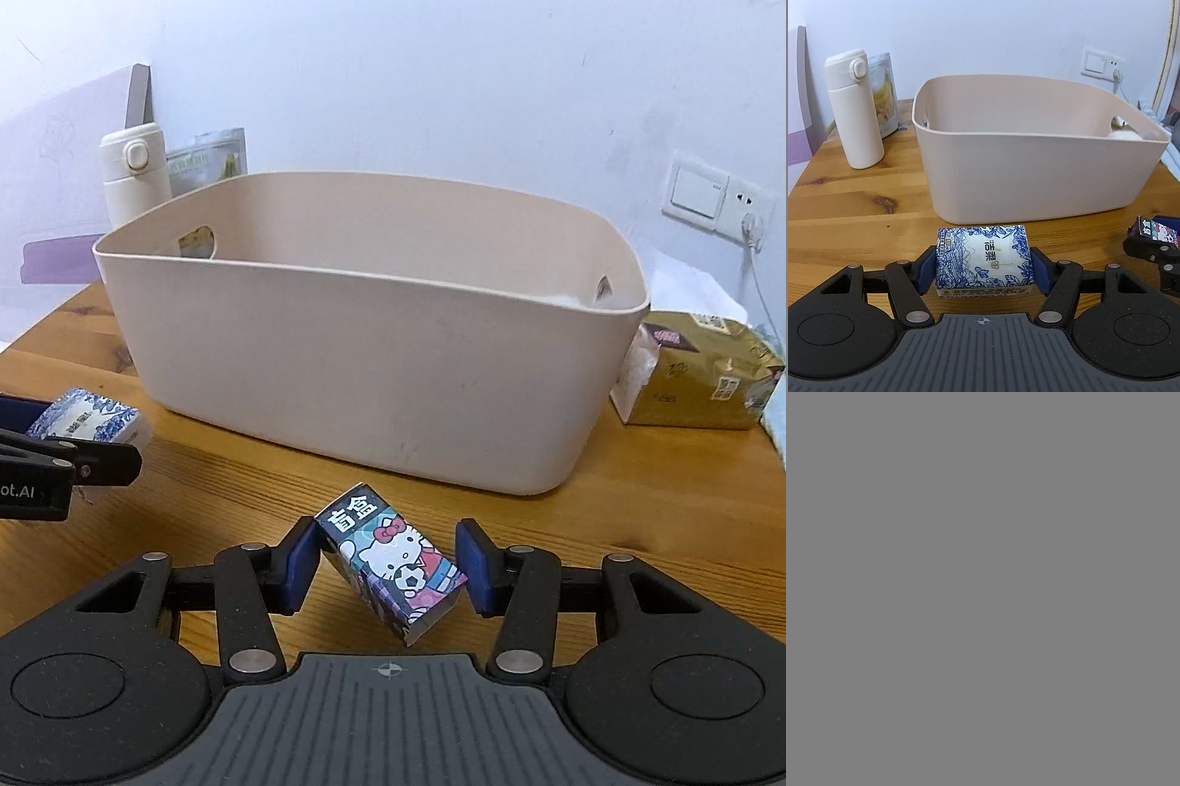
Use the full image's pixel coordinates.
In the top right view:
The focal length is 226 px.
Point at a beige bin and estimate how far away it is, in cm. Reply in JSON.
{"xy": [1033, 169], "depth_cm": 18.2}
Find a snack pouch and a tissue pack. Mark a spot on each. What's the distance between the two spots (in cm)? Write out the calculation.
Snack pouch: at (886, 93), depth ≈ 35.8 cm
Tissue pack: at (984, 260), depth ≈ 13.2 cm
Gap across the image ≈ 29.3 cm
Depth gap = 35.8 − 13.2 = 22.6 cm
Total distance = √(gap across the image² + depth gap²) = √(29.3² + 22.6²) = 37.0 cm
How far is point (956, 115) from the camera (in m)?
0.33
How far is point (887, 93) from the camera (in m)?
0.36
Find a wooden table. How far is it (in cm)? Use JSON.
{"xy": [850, 217], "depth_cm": 24.6}
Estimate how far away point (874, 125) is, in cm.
29.4
